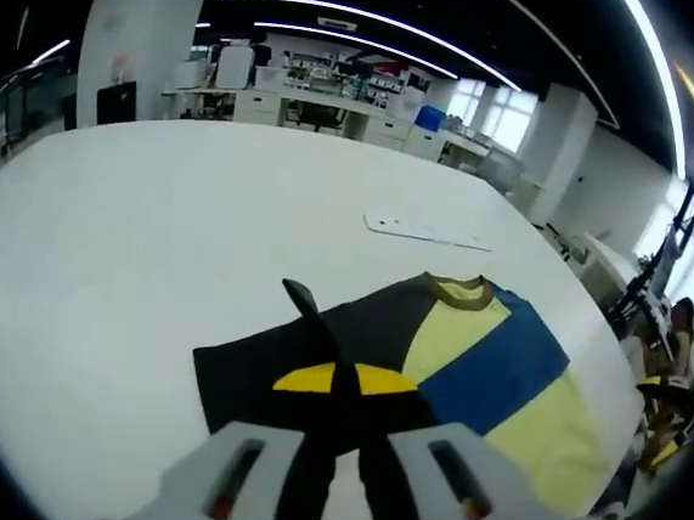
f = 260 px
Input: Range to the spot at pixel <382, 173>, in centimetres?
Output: In camera coordinates, the spot at pixel <382, 173> has a depth of 67.3 centimetres.
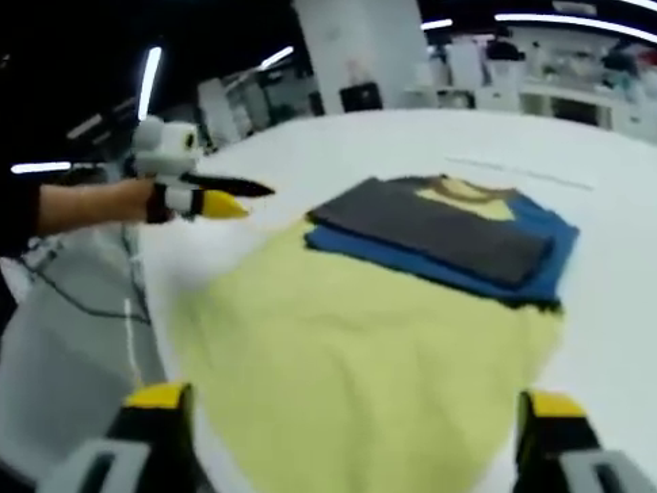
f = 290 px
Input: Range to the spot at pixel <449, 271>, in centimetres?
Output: In camera coordinates, the spot at pixel <449, 271> has a depth of 25.5 centimetres.
